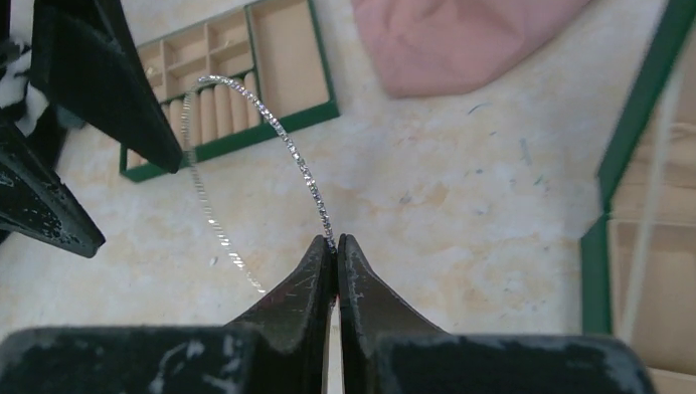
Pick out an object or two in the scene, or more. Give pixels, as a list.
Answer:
- chain (304, 170)

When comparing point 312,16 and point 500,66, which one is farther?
point 312,16

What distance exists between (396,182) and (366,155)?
3.8cm

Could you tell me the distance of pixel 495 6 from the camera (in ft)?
1.142

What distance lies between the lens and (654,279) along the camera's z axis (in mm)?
283

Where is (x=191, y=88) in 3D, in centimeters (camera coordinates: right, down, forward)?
(-15.7, -10.9, 43.3)

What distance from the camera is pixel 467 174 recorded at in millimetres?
346

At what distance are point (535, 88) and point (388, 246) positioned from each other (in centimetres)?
17.9

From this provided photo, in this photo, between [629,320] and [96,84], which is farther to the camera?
[629,320]

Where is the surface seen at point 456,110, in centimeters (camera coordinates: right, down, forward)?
(9.2, -7.4, 36.9)

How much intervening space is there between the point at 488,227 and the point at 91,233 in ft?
0.862

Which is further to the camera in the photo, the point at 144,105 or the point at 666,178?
the point at 666,178

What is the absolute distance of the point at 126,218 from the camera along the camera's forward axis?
41.6cm

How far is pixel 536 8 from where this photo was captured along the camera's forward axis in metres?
0.344

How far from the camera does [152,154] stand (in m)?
0.204

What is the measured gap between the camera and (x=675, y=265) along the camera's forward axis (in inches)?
11.13

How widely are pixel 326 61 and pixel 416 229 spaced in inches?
7.02

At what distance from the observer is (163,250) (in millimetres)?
393
